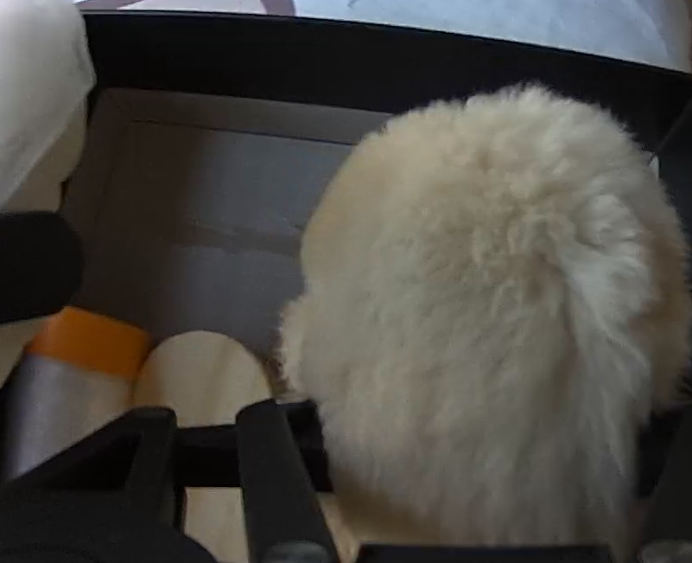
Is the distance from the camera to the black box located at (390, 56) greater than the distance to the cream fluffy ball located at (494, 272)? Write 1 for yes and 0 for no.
1

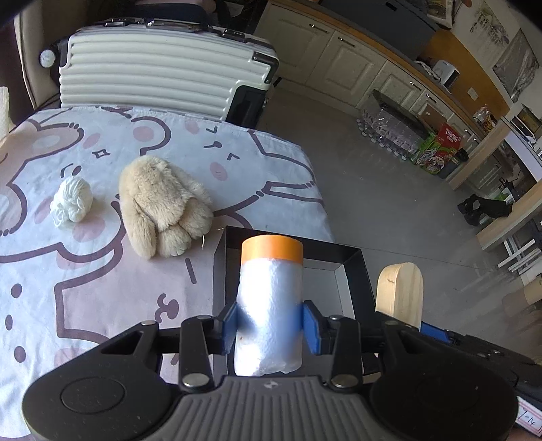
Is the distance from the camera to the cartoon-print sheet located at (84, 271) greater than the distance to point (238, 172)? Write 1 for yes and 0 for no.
0

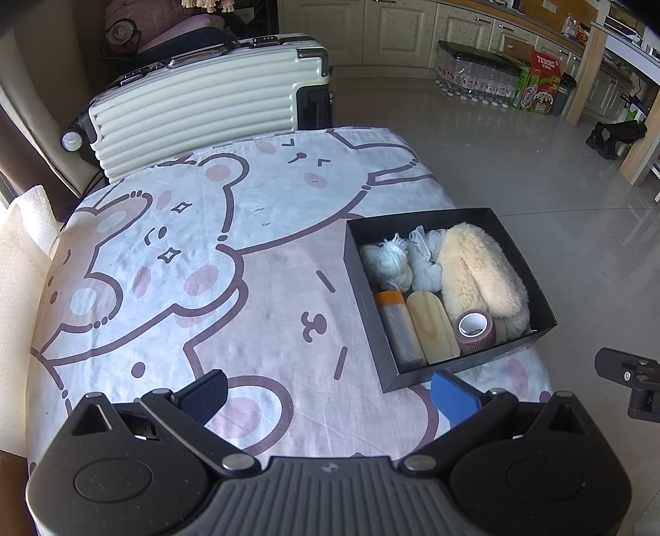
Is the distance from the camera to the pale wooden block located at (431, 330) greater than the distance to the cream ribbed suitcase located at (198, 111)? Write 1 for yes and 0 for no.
0

